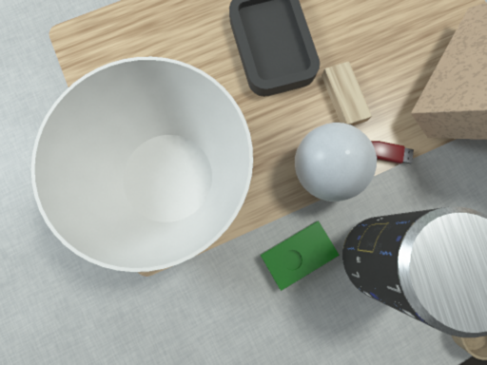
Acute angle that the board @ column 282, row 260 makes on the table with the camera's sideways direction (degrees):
30 degrees
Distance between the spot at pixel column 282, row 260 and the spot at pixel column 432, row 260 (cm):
12.2 cm
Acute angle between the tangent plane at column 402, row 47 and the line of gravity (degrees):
90 degrees
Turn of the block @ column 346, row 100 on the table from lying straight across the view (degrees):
72 degrees
